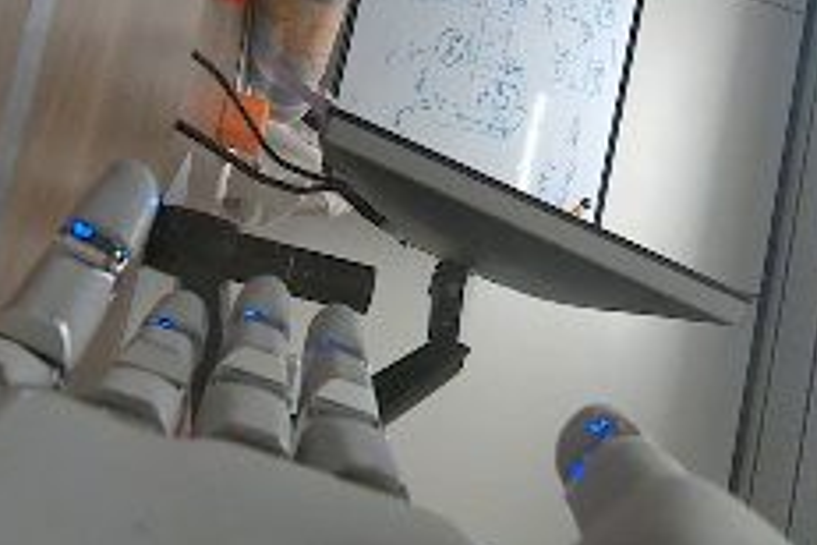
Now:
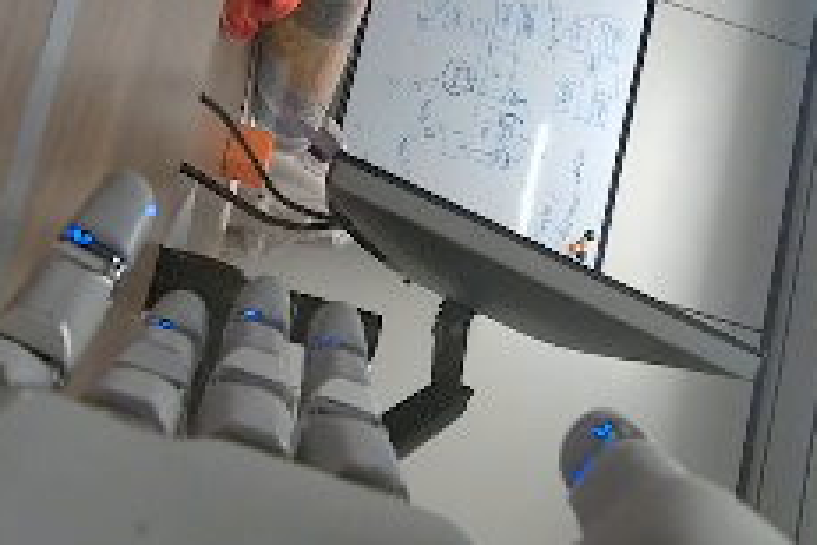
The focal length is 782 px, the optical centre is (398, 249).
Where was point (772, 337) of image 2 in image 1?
[769, 299]
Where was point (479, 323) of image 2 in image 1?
[475, 283]
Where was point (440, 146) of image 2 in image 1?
[436, 117]
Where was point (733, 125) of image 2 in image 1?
[729, 91]
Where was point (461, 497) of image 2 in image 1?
[462, 464]
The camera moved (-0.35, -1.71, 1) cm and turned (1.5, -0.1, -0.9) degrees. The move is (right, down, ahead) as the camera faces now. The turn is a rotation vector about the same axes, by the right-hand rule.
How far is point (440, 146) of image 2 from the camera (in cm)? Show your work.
Same point in image 1: (436, 117)
Lens distortion: small, but non-square pixels can throw off triangulation
Depth by eye ~ 199.2 cm
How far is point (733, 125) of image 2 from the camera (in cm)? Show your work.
Same point in image 1: (729, 91)
Lens distortion: small, but non-square pixels can throw off triangulation
Depth by eye ~ 234.9 cm
